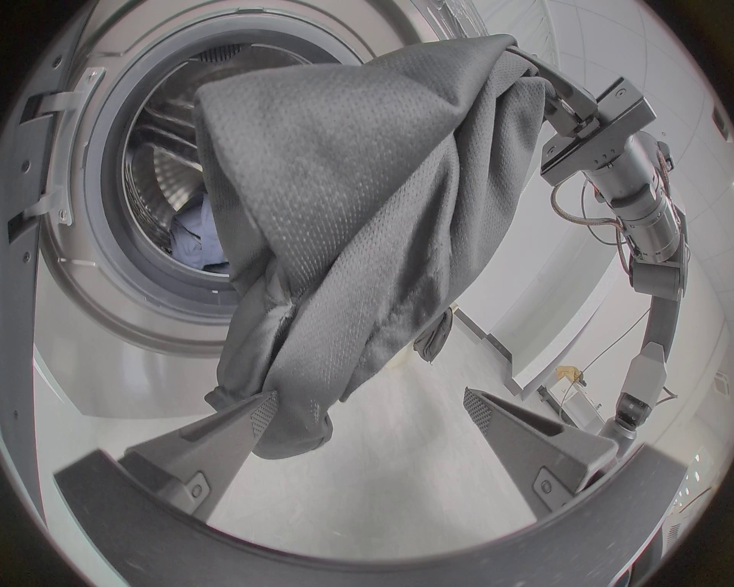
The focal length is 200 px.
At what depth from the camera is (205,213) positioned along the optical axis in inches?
11.11

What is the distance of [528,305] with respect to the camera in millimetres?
2005

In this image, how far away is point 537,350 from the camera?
1.370m

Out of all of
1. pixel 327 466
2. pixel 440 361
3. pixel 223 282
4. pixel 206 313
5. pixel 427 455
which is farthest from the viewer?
pixel 440 361

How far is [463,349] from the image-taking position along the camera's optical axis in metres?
1.552

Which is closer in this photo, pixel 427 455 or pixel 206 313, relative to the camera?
pixel 206 313

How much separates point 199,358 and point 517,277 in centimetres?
265.3

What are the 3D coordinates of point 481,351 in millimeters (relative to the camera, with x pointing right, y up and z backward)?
(1171, -597, -1798)

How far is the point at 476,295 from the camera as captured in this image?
2.234 m

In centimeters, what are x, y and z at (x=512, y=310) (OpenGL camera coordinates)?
(181.3, -23.1, -211.3)

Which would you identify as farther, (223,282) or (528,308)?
(528,308)

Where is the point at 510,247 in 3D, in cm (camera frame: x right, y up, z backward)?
(170.6, 53.5, -199.7)

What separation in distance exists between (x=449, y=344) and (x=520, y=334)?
1.398 metres

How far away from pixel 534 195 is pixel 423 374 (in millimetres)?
2504

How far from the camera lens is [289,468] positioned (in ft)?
1.075

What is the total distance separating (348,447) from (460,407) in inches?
26.37

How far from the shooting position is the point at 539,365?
1.221 m

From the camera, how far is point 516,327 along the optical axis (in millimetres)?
2093

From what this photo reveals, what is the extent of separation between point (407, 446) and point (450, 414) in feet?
1.113

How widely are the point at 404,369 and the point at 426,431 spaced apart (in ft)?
0.998

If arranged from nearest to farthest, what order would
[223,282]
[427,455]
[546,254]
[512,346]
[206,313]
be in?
1. [206,313]
2. [223,282]
3. [427,455]
4. [546,254]
5. [512,346]

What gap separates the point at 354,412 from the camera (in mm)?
552

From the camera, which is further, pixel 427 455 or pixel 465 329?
pixel 465 329
